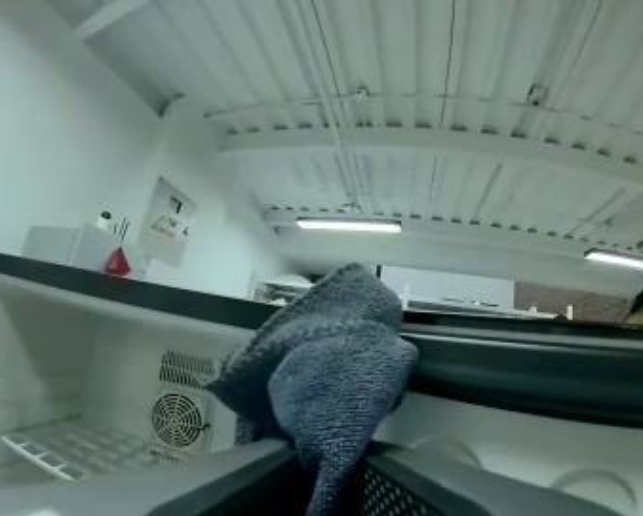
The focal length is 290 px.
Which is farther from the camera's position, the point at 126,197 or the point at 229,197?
the point at 229,197

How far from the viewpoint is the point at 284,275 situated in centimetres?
442.0

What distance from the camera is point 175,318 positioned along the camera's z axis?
0.203 metres

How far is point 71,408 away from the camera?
331mm

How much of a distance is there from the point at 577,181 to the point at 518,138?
0.818 meters

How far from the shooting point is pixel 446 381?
0.322 feet

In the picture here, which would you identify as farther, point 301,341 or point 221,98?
point 221,98

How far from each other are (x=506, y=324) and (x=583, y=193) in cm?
326.6

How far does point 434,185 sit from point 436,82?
1256 mm

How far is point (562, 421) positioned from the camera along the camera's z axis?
0.074m

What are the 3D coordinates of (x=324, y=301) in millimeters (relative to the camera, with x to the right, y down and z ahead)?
(1, 16, 104)

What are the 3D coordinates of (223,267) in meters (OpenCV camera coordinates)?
(-1.148, 0.096, 3.292)

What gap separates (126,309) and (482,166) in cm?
282.0

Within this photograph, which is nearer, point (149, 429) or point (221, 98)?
point (149, 429)

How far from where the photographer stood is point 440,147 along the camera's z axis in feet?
6.938

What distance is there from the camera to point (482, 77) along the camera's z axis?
5.193ft

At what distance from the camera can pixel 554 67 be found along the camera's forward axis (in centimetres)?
130.5

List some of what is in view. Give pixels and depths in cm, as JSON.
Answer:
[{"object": "cloth", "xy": [330, 360], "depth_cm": 9.0}]
